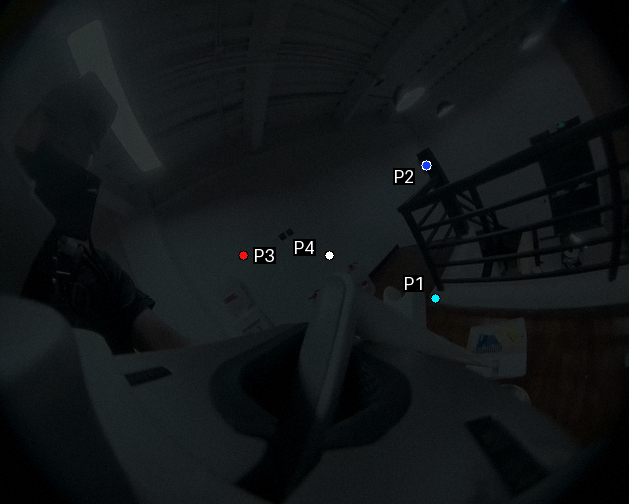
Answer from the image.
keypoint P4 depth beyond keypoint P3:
0.41 m.
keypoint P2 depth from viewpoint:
1.52 m.
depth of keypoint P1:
1.24 m.
